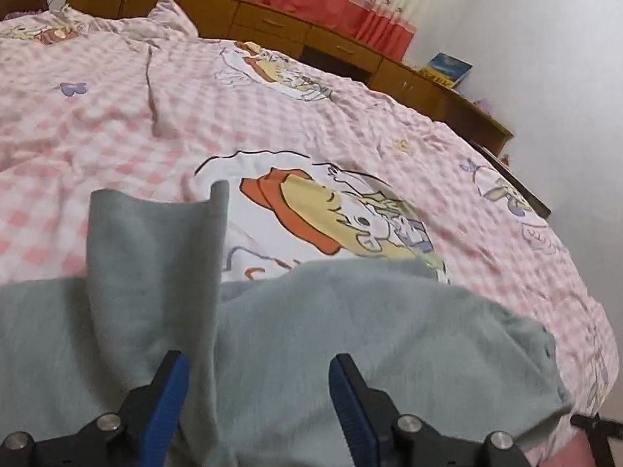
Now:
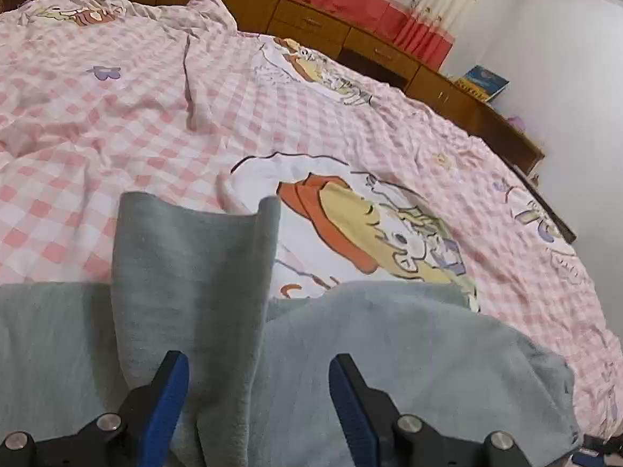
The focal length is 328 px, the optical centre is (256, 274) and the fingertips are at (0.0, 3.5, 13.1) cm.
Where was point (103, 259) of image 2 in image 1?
[79, 255]
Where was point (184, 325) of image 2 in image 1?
[153, 302]
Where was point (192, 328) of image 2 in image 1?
[160, 304]
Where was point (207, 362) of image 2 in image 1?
[176, 334]
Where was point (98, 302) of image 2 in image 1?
[76, 293]
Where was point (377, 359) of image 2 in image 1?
[343, 329]
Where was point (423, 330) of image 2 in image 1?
[388, 301]
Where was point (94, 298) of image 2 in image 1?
[72, 290]
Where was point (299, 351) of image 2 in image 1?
[264, 324]
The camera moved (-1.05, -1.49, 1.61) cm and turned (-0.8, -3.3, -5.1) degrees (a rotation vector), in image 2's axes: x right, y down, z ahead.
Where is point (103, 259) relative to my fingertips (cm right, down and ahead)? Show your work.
Same point in image 1: (79, 255)
Lens distortion: too large to triangulate
Estimated depth ≈ 18.5 cm
Right of the camera ≈ -9.4 cm
Down from the camera ≈ -1.0 cm
From the fingertips = (right, down, depth) − fingertips = (-9.4, -1.0, 18.5) − (0.0, 3.5, 13.1) = (-9.4, -4.5, 5.4) cm
Between the fingers? no
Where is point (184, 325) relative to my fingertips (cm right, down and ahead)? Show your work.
Same point in image 1: (153, 302)
Lens distortion: small
Without the rotation = (153, 302) rotated by (0.8, 3.3, 5.1) degrees = (172, 289)
Disparity in y = 289 − 325 = -36 px
Pixels from centre = 289 − 274 = 15 px
Depth = (focal length × move down − pixels from centre × move ahead) / disparity = (328 × (-1.49) − 15 × 1.61) / (-36) = (-488.72 − 24.15) / (-36) = -512.87 / (-36) = 14.2 cm
Right of the camera = (x − centre x) × depth / focal length = (184 − 256) × 14.2 / 328 = -3.1 cm
Down from the camera = (y − centre y) × depth / focal length = (325 − 274) × 14.2 / 328 = 2.2 cm
From the fingertips = (right, down, depth) − fingertips = (-3.1, 2.2, 14.2) − (0.0, 3.5, 13.1) = (-3.1, -1.3, 1.1) cm
Between the fingers? maybe
